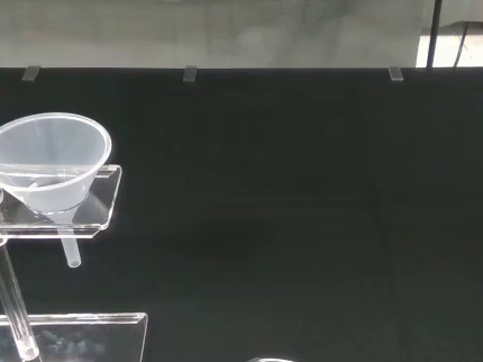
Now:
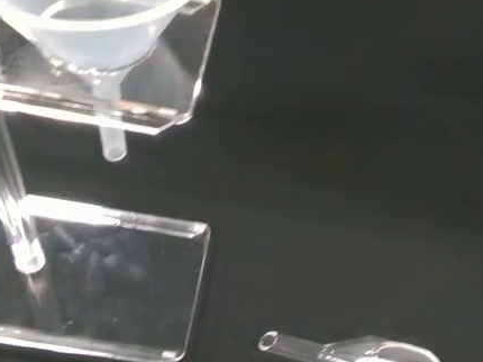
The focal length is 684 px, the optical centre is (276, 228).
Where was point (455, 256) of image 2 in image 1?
[315, 307]
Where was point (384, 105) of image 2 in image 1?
[262, 221]
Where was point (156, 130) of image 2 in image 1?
[92, 235]
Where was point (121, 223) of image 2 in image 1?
[88, 321]
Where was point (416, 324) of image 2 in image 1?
[290, 352]
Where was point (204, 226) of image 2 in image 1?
[143, 314]
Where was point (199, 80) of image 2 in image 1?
[111, 208]
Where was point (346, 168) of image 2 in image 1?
[238, 264]
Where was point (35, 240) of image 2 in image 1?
[31, 337]
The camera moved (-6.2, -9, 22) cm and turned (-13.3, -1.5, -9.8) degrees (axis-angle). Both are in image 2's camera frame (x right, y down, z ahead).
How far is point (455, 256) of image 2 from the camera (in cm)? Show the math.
In image 1: (315, 307)
Lens distortion: small
Corrected for the turn = (315, 307) rotated by (13.3, 1.5, 9.8) degrees = (333, 155)
Parallax in x = 333 - 455 = -122 px
Pixels from centre = 333 - 276 = 57 px
Depth = (focal length * move right - pixels from centre * move ahead) / parallax = (684 * (-6.2) - 57 * 22) / (-122) = (-4240.8 - 1254) / (-122) = -5494.8 / (-122) = 45.0 cm
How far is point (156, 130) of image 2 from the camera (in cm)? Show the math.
In image 1: (92, 235)
Lens distortion: small
Corrected for the turn = (92, 235) rotated by (13.3, 1.5, 9.8) degrees = (121, 44)
Parallax in y = 44 - 130 = -86 px
Pixels from centre = 44 - 228 = -184 px
Depth = (focal length * move down - pixels from centre * move ahead) / parallax = (684 * (-9) - (-184) * 22) / (-86) = (-6156 - (-4048)) / (-86) = -2108 / (-86) = 24.5 cm
